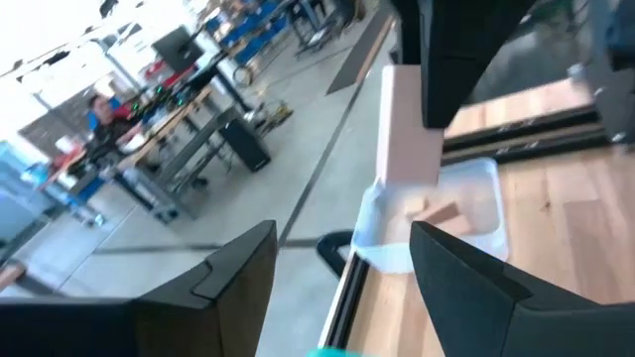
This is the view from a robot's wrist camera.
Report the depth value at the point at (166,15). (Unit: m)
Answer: 4.474 metres
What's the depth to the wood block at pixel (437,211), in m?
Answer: 0.447 metres
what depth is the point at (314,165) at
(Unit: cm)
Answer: 296.5 centimetres
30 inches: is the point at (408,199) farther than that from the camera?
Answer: no
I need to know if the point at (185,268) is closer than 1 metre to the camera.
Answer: no
